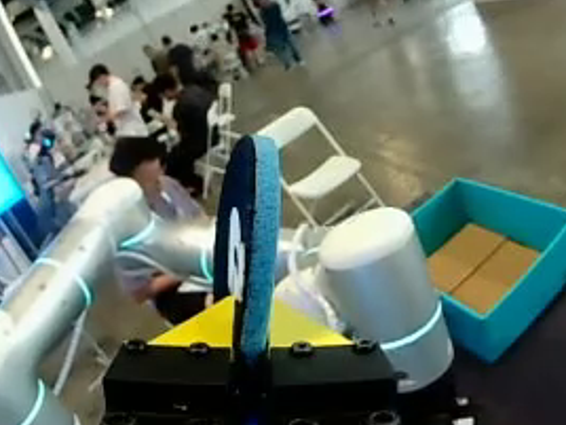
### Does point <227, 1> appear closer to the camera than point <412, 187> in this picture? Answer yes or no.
No

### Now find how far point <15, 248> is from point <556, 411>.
4.64 meters

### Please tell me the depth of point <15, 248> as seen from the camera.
3.99 meters

